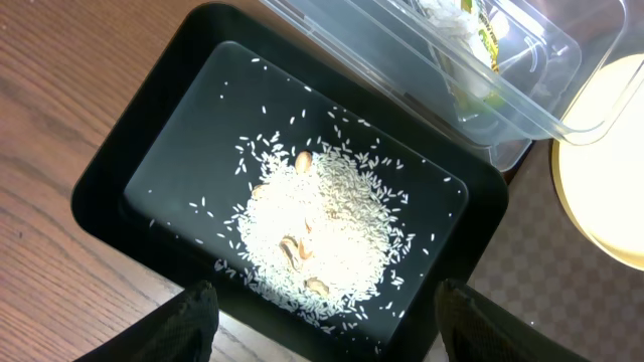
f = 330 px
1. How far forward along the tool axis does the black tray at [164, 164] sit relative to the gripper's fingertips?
16.9 cm.
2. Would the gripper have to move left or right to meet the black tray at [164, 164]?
Left.
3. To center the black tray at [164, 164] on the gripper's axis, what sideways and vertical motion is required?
Left by 12.8 cm and down by 3.0 cm.
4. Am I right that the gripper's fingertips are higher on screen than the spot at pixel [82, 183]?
No.
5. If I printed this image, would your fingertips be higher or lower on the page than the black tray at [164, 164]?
Lower.
